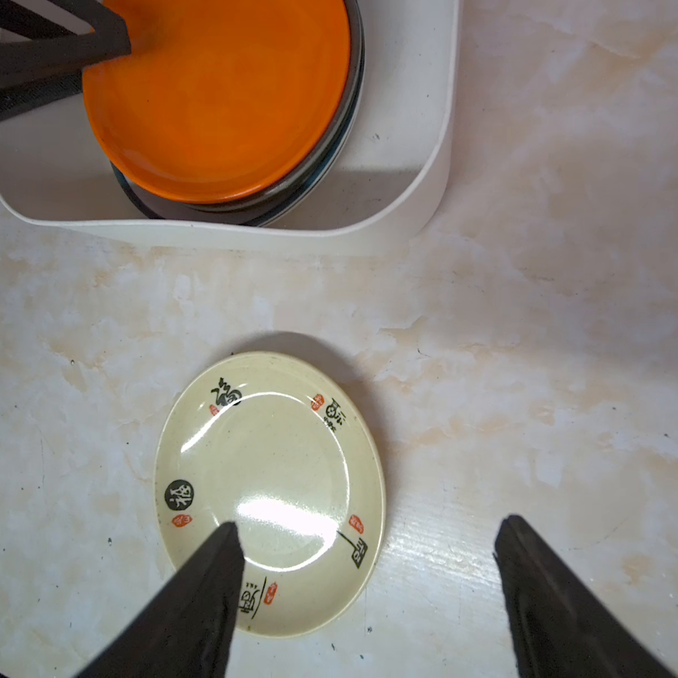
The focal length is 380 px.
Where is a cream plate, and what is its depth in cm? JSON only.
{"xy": [266, 460], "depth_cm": 24.1}
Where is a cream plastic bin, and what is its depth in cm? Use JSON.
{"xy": [66, 165], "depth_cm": 24.4}
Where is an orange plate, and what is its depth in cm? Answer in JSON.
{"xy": [213, 109], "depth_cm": 21.6}
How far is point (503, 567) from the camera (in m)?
0.09
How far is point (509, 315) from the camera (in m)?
0.21
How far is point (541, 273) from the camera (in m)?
0.20
